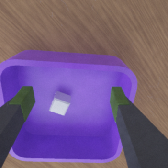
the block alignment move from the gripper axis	16 mm to the left / 23 mm down
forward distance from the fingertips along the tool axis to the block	17 mm
